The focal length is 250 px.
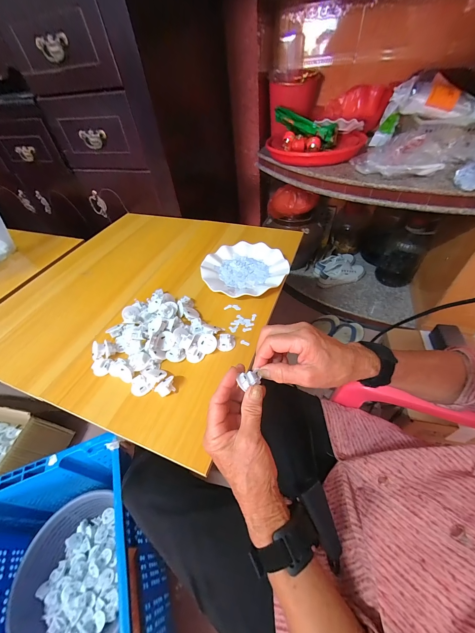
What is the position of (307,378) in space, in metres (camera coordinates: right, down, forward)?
(0.079, 0.070, 0.277)

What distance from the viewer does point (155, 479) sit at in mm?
425

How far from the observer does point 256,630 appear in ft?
0.992

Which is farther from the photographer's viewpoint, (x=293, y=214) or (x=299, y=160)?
(x=293, y=214)

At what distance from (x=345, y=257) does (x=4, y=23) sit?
4.383 feet

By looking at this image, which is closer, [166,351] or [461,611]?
[461,611]

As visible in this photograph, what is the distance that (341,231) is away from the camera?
4.223 ft

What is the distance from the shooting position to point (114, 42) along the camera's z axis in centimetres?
52.7

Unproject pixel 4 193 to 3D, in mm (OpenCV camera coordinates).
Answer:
(-978, -516, 1029)

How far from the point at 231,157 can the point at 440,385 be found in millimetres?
1168

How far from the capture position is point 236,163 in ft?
3.691

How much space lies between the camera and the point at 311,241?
118.0 centimetres

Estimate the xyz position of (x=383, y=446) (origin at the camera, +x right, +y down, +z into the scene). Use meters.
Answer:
(0.219, 0.196, 0.369)

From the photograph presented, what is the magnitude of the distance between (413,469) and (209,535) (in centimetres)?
29.0

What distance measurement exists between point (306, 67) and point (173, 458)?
1384 mm

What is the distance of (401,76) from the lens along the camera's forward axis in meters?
1.048

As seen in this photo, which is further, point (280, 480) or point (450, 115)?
point (450, 115)

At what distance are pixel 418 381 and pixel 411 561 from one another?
18.3cm

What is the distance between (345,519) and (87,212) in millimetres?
1175

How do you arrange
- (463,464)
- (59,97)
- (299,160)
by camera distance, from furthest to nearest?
1. (299,160)
2. (59,97)
3. (463,464)

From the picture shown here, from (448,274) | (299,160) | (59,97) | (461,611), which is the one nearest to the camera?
(461,611)

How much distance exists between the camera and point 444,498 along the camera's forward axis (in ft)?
0.829

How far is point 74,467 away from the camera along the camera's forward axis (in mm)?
569
